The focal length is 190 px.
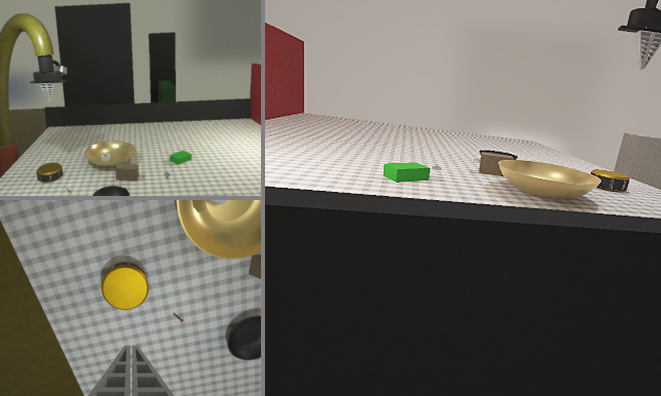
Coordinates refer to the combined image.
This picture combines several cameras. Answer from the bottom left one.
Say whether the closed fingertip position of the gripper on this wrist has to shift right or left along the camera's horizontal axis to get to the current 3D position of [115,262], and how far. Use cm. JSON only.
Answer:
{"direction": "left", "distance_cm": 2.8}

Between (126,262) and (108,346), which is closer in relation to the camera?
(126,262)

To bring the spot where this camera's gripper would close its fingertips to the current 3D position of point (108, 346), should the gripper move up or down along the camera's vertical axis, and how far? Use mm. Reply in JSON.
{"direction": "down", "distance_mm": 77}

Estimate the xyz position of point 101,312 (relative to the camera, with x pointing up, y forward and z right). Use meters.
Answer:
(-0.031, 0.384, -0.061)

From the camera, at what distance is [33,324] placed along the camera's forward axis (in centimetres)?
136.5

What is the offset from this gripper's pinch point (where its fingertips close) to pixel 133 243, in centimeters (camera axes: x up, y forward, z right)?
(12.9, 22.7, 0.4)

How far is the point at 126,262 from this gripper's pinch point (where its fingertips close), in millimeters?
251

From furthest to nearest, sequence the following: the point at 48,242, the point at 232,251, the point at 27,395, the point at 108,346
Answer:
the point at 27,395
the point at 108,346
the point at 48,242
the point at 232,251

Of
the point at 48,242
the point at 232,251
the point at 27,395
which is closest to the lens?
the point at 232,251

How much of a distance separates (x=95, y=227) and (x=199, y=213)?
177 mm

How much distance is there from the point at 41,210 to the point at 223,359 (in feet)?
1.575

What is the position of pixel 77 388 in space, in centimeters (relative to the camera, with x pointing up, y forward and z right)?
(-78.3, 160.7, -45.9)

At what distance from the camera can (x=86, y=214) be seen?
31.5 centimetres

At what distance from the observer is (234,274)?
35.5cm

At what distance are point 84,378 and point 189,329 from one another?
10.75 inches

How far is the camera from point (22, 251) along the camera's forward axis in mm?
337

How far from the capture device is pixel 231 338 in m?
0.398

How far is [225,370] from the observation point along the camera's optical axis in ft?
1.454

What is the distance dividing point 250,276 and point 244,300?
0.050m

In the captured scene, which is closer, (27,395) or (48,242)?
(48,242)

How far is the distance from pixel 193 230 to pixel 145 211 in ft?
0.277

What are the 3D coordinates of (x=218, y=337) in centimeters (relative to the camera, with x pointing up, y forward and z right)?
(-8.6, 40.8, 19.3)

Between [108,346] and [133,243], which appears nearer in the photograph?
[133,243]

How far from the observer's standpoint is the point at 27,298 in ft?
4.232

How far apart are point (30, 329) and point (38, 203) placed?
1.292m

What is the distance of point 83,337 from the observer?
0.406 metres

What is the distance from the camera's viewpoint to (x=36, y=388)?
1.602 metres
